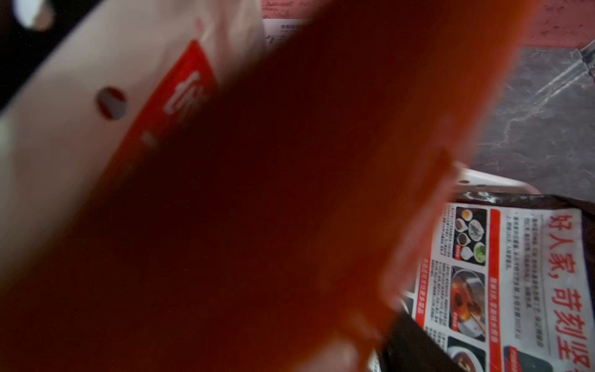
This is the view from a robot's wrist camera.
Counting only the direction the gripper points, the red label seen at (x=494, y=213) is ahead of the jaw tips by 0.093 m.
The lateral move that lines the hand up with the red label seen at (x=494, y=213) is 0.177 m right.
